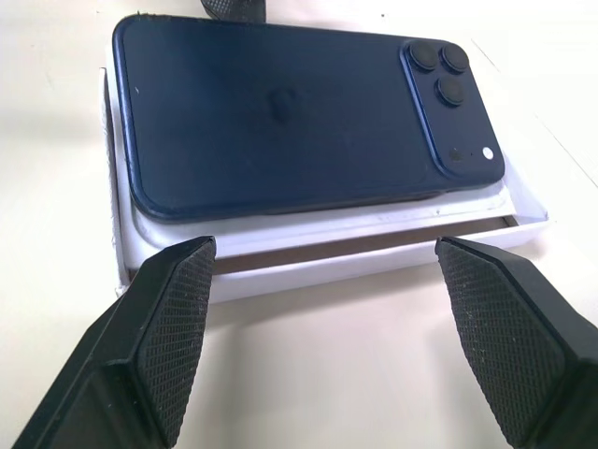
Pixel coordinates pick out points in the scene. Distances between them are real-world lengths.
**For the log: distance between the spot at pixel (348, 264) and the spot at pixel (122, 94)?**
Approximately 8.9 centimeters.

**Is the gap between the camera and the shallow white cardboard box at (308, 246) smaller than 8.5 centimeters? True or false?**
False.

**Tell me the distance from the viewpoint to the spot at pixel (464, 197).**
Approximately 15.3 centimeters.

